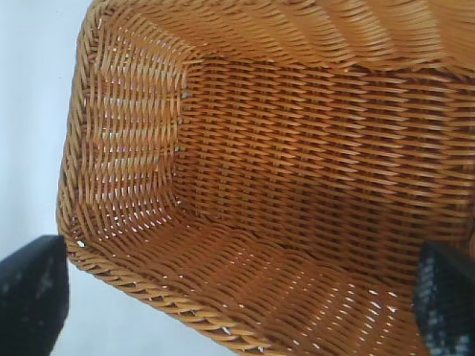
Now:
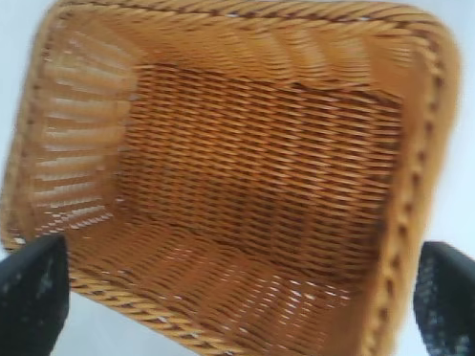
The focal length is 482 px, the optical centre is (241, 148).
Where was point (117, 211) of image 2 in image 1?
[176, 213]
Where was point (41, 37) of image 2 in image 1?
[87, 35]
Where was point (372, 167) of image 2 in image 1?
[454, 157]
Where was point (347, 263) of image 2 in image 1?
hidden
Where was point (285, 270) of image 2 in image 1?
[360, 278]
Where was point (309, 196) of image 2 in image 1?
[381, 192]
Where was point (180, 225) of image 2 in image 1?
[240, 227]
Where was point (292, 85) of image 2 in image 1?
[352, 68]
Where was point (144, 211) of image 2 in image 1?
[203, 214]
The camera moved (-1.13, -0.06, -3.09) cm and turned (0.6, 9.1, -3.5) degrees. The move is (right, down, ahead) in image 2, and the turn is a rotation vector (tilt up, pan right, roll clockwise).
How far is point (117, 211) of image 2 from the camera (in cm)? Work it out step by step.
In image 1: (176, 213)
Lens distortion: small
Without the rotation = (176, 213) rotated by (-0.6, -9.1, 3.5) degrees = (91, 214)
Disparity in x = 91 − 117 = -26 px
Pixels from centre = 91 − 241 = -150 px
Depth = (focal length × move right − pixels from centre × move ahead) / disparity = (482 × (-1.13) − (-150) × (-3.09)) / (-26) = (-544.66 − 463.5) / (-26) = -1008.16 / (-26) = 38.8 cm
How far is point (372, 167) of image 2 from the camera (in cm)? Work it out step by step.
In image 1: (454, 157)
Lens distortion: small
Without the rotation = (454, 157) rotated by (-0.6, -9.1, 3.5) degrees = (367, 171)
Disparity in x = 367 − 372 = -5 px, too small to triangulate
Depth ≈ 29.8 cm
